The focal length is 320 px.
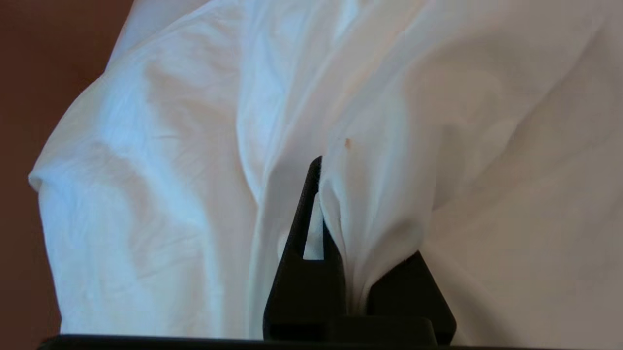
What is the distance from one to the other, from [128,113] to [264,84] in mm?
173

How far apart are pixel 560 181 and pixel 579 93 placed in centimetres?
5.2

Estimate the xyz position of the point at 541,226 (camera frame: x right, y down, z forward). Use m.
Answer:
(0.114, 0.024, 0.156)

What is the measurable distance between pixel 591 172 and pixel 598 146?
1.6 centimetres

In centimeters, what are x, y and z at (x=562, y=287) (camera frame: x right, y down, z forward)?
(11.3, 4.9, 14.1)

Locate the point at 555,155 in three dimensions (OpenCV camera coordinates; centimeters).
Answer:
(12.9, -1.2, 16.6)

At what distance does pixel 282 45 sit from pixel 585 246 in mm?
246

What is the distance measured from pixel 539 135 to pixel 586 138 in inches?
0.89

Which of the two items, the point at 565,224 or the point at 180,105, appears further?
the point at 180,105

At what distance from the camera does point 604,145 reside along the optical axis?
161mm

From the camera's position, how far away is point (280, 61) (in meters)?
0.271

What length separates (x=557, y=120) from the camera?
0.170 metres

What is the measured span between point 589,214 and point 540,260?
3.3cm

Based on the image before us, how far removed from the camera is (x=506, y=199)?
0.162 m

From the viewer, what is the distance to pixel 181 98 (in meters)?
0.316

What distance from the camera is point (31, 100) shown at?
57.71 inches

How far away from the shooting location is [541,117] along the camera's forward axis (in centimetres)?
17.0

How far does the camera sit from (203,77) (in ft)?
1.062

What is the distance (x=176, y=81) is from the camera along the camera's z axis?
1.091ft

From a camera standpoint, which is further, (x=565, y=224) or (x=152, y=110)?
(x=152, y=110)
